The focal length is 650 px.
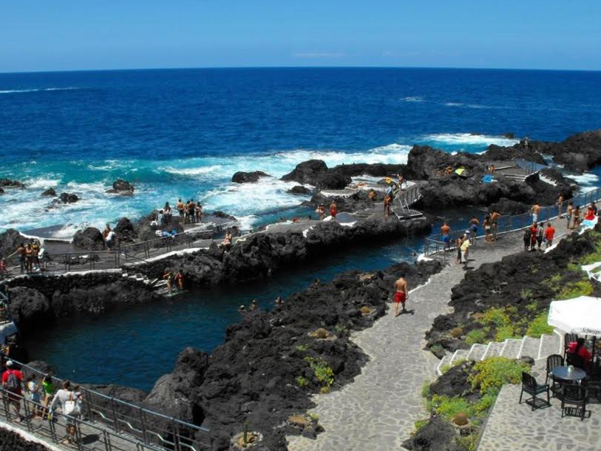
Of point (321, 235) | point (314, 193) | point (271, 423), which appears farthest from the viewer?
point (314, 193)

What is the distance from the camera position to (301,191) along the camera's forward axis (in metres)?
54.8

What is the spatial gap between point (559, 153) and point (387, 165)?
2072 cm

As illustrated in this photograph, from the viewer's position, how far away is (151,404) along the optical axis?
66.9 ft

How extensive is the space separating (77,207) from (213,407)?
112 ft

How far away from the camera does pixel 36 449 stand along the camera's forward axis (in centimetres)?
1732

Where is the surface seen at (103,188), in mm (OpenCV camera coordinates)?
(-17700, -3365, 58609)

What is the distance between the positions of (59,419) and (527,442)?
12.2 metres

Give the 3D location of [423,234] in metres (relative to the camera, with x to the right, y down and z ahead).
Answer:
(8.29, 0.61, 43.92)

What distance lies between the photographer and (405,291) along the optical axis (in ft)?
88.6

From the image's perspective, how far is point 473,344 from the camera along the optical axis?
73.8 ft

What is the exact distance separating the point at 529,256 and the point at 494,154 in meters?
36.6

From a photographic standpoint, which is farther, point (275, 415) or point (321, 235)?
point (321, 235)

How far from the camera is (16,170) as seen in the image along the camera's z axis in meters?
67.0

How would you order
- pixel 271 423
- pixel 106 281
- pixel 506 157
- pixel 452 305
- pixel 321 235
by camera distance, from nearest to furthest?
pixel 271 423 < pixel 452 305 < pixel 106 281 < pixel 321 235 < pixel 506 157

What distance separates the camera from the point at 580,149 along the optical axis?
236 ft

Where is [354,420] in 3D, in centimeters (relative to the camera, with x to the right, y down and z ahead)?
(155, 558, 1885)

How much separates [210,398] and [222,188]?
125ft

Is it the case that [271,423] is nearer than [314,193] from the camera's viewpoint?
Yes

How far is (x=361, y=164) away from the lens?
63.4m

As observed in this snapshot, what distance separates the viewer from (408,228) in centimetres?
4359

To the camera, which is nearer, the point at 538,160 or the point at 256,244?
the point at 256,244

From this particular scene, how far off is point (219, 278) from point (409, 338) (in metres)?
13.6
